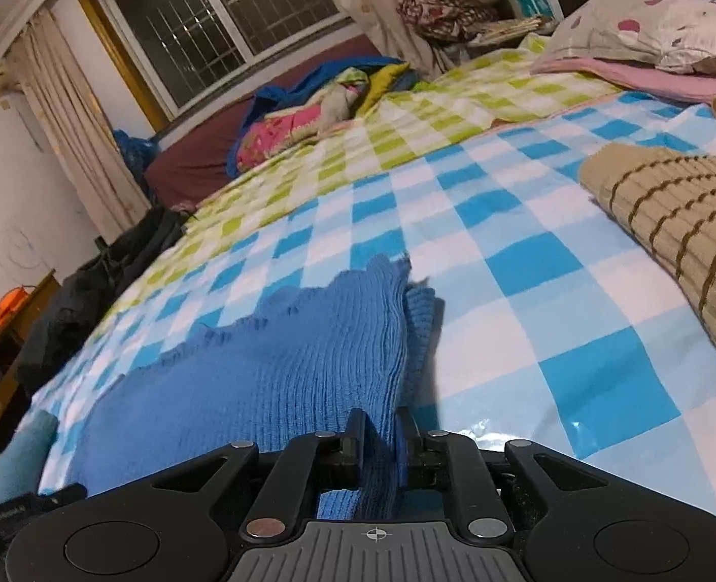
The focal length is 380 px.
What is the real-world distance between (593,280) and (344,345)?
15.2 cm

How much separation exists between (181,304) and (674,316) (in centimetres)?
57.0

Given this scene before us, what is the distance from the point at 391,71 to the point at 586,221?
1677 millimetres

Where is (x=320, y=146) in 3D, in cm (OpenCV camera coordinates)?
(-10.5, -39.7, 98.6)

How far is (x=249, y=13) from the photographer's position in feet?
6.15

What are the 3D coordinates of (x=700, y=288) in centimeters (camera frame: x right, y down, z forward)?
(16.8, -0.6, 13.0)

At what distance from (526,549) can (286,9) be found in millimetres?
2632

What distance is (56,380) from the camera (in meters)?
0.71

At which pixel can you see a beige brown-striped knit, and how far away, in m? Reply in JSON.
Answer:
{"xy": [697, 239], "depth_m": 0.132}

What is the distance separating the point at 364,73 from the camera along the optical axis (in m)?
1.63

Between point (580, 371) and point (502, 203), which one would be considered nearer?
point (580, 371)

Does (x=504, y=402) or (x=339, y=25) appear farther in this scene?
(x=339, y=25)

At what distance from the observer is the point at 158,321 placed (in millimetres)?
520

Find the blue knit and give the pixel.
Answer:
(276, 371)

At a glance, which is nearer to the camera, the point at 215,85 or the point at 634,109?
the point at 634,109

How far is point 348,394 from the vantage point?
16.4 centimetres

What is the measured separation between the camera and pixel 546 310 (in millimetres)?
198

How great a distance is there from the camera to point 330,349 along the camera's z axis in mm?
192

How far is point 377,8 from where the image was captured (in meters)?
1.62
